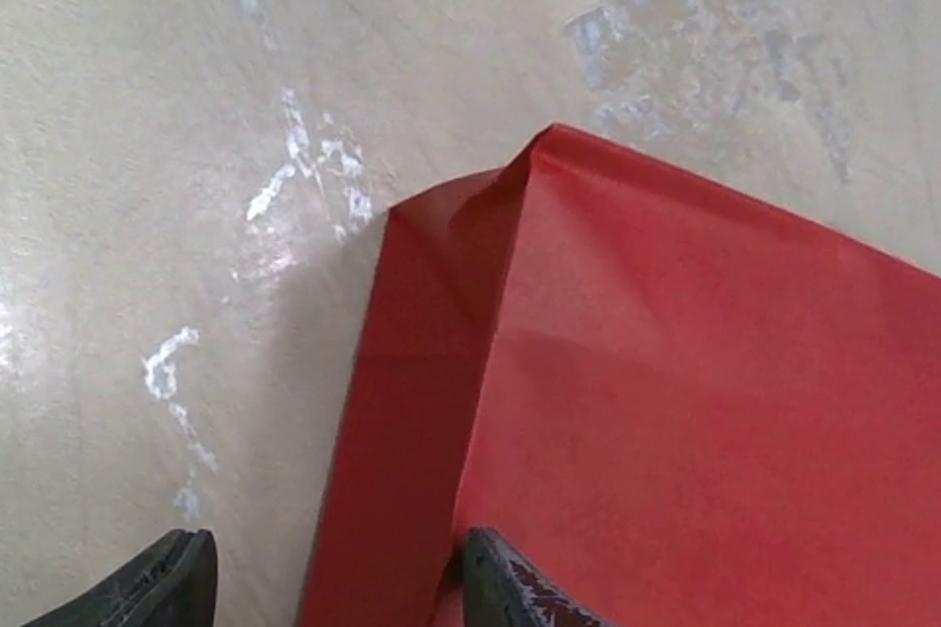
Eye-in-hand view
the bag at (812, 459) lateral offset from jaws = 10.4 cm right
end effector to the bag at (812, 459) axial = 3.5 cm
